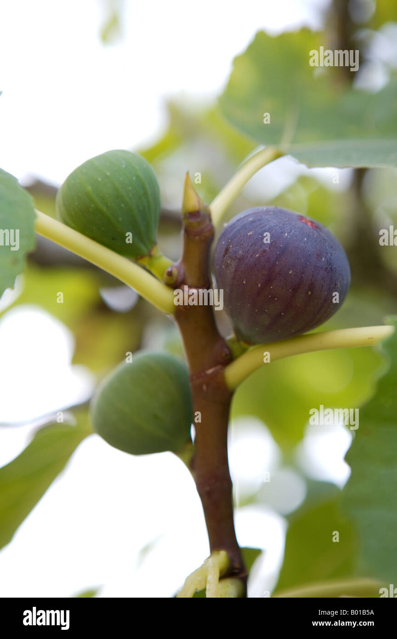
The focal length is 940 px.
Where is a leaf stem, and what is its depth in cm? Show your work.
Location: (108, 261)
Edge pixels: (36, 216), (174, 305)
Apparent size = √((174 - 36)² + (305 - 216)²) = 164 px
Physical size ≈ 5.7 cm
Depth = focal length · physical size / apparent size = 940 · 5.7 / 164 = 32.7 cm
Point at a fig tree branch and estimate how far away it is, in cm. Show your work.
Location: (207, 386)
Edge pixels: (188, 179), (229, 591)
Apparent size = √((229 - 188)² + (591 - 179)²) = 414 px
Physical size ≈ 14.8 cm
Depth = focal length · physical size / apparent size = 940 · 14.8 / 414 = 33.6 cm
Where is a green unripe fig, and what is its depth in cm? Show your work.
Location: (113, 202)
Edge pixels: (75, 169), (155, 241)
Apparent size = √((155 - 75)² + (241 - 169)²) = 108 px
Physical size ≈ 3.8 cm
Depth = focal length · physical size / apparent size = 940 · 3.8 / 108 = 33.1 cm
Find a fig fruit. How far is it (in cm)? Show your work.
Location: (278, 274)
Edge pixels: (226, 227), (328, 317)
Apparent size = √((328 - 226)² + (317 - 227)²) = 136 px
Physical size ≈ 4.7 cm
Depth = focal length · physical size / apparent size = 940 · 4.7 / 136 = 32.5 cm
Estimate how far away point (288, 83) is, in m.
0.438
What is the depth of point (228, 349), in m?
0.335
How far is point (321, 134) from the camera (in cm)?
41.3
